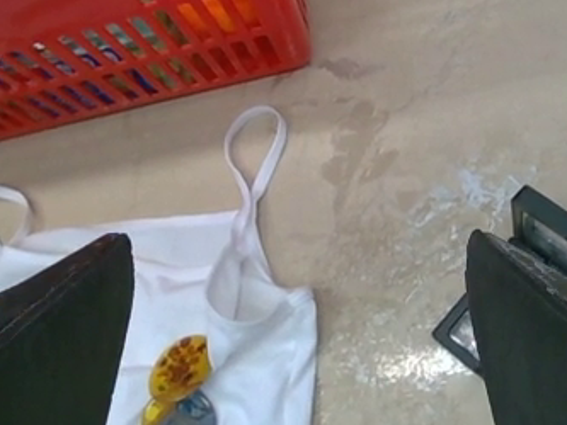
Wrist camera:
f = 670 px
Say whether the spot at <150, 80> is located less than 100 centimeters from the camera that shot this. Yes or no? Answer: yes
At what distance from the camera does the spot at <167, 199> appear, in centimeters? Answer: Estimated at 44.3 centimeters.
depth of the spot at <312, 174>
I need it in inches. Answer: 16.4 inches from the camera.
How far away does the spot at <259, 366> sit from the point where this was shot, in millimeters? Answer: 380 millimeters or so.
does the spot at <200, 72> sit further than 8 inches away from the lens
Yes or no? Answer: yes
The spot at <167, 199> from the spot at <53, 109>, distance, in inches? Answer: I get 3.9 inches.
